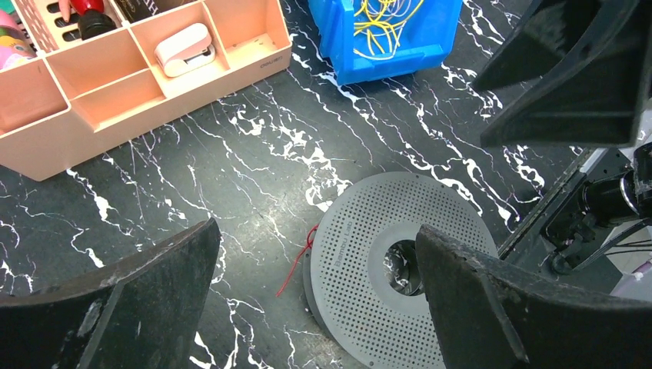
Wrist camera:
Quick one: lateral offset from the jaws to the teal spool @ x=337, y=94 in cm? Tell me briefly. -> This photo doesn't show any teal spool.
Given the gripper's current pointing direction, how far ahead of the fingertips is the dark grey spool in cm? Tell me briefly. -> I'd say 5.4cm.
